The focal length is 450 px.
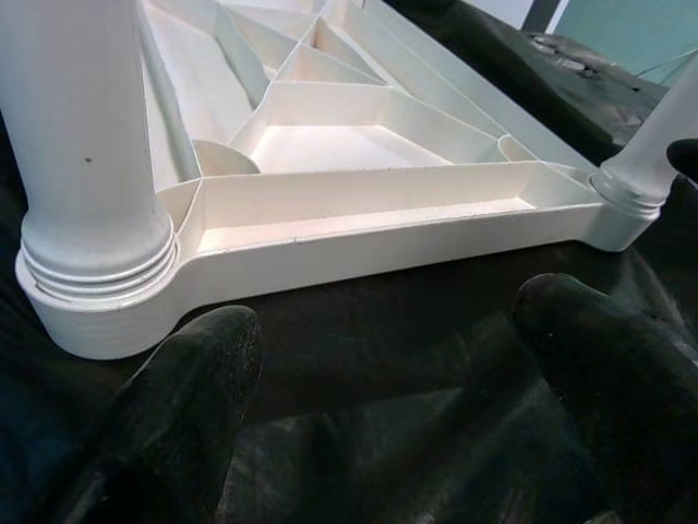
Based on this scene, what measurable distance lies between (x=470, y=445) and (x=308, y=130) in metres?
0.241

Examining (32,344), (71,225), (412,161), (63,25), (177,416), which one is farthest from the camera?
(412,161)

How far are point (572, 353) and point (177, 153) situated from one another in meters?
0.232

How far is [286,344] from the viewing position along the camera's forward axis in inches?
7.73

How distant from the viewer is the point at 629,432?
2.67 inches

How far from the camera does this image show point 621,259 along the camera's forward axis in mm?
317

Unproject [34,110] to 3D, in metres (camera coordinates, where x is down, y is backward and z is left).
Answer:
(-0.038, -0.111, 0.081)

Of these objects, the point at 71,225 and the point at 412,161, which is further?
the point at 412,161

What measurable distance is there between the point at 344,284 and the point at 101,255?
0.118m

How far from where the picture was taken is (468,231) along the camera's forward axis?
0.247 m

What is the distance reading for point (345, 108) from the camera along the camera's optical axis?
345mm

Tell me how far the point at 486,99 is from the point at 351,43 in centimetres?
16.8

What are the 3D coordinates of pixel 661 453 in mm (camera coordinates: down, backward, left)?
(27, -62, -43)

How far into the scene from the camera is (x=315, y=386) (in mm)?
185

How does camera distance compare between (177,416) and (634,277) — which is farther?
(634,277)

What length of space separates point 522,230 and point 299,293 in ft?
0.489

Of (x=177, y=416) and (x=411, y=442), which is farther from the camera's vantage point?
(x=411, y=442)

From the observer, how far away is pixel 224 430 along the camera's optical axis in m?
0.078

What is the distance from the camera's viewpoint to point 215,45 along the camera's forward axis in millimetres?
387

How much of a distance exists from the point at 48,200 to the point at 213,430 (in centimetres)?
9.9

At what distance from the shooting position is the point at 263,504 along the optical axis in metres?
0.148

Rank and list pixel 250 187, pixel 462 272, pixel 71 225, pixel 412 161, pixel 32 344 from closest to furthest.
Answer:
1. pixel 71 225
2. pixel 32 344
3. pixel 250 187
4. pixel 462 272
5. pixel 412 161

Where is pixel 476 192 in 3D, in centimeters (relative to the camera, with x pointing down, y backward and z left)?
(-4.7, -30.8, -8.4)
